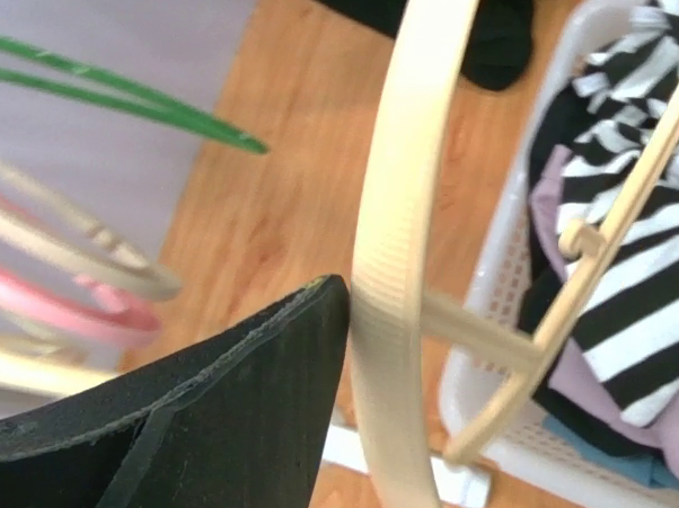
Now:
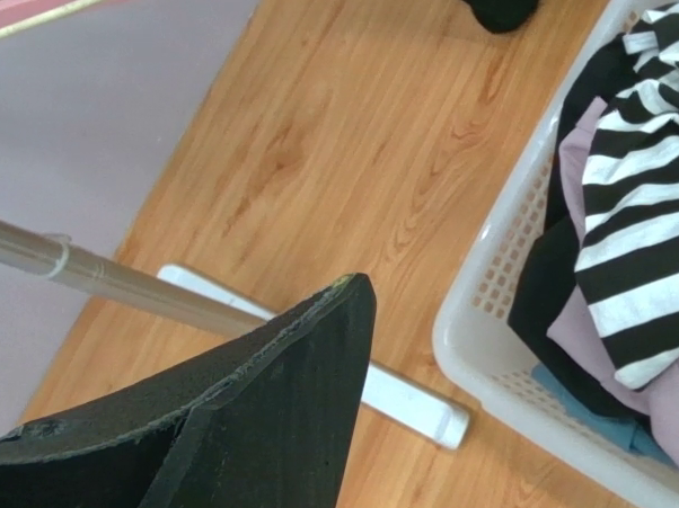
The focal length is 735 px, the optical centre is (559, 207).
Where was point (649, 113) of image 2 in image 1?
[611, 153]
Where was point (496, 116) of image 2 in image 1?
[467, 174]
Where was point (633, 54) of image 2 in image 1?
[586, 97]
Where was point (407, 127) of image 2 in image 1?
hidden
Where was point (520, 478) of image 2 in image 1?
out of view
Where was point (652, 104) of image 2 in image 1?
[612, 143]
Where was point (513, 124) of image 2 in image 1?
[485, 179]
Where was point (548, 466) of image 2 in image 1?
out of view
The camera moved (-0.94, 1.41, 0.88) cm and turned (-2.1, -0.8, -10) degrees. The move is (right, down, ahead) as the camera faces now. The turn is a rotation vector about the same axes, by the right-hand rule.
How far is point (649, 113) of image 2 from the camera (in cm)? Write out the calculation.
Match in image 1: (611, 153)
Lens distortion: small
Corrected for the turn = (611, 153) rotated by (2.1, 0.8, 10) degrees = (632, 137)
Shift in y = 137 - 113 = 24 px
Pixels from centre = 137 - 207 = -70 px
Depth = (focal length * move down - pixels from centre * move ahead) / shift = (735 * 1.41 - (-70) * 0.88) / 24 = (1036.35 - (-61.6)) / 24 = 1097.95 / 24 = 45.7 cm
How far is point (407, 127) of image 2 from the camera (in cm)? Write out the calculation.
Match in image 1: hidden, so can't triangulate
Estimated depth: about 70.3 cm
